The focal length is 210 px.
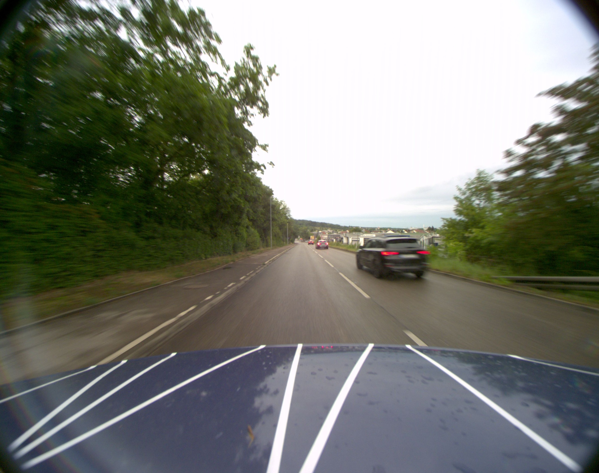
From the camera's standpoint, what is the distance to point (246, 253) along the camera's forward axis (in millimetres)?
21082

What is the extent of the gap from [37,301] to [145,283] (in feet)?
7.75

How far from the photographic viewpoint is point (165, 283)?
7.53 metres

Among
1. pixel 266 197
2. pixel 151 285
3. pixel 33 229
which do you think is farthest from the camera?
pixel 266 197

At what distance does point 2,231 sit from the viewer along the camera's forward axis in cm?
442

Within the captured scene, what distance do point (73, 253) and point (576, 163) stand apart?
15285 mm

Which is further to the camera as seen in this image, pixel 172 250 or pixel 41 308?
pixel 172 250

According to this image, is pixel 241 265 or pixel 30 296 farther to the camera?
pixel 241 265

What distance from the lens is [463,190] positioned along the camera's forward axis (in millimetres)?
15981

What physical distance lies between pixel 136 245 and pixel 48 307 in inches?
137

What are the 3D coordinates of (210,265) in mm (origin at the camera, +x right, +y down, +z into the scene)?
(-5316, 1558, 12386)

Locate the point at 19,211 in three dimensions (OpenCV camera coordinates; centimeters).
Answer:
(-613, -60, 459)

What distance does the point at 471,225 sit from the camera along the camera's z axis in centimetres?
1518

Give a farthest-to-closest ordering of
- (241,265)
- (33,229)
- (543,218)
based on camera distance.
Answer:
(241,265) > (543,218) > (33,229)

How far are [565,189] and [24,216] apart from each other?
40.8 ft

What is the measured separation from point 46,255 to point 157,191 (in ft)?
23.1

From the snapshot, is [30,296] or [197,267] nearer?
[30,296]

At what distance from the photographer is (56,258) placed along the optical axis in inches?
218

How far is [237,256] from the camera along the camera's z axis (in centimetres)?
1812

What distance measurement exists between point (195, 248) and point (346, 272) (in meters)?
9.00

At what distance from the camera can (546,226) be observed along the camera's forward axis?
19.0 ft

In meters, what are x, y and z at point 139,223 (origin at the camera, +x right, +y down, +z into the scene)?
(-7.97, -0.77, 10.43)

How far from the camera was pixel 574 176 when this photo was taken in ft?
17.5
